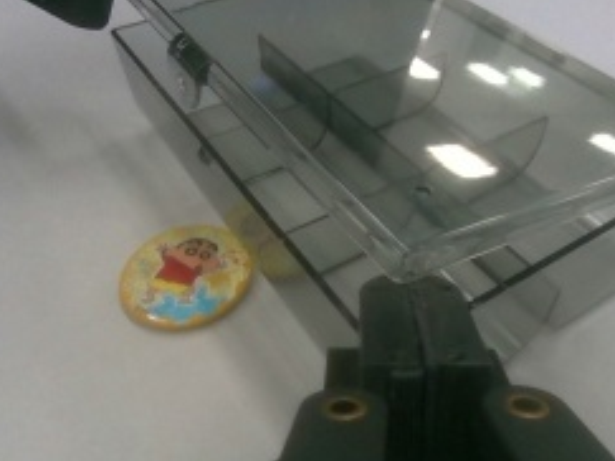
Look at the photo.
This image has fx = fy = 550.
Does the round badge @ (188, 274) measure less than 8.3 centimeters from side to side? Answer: yep
